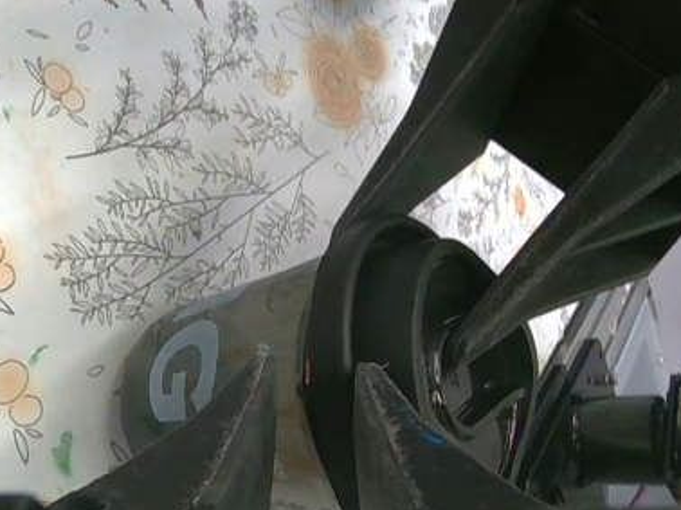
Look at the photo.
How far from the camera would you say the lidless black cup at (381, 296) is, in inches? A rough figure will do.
6 inches
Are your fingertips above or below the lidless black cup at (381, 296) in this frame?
below
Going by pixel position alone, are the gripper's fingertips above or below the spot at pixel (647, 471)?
above
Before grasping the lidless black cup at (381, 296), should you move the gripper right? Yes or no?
yes
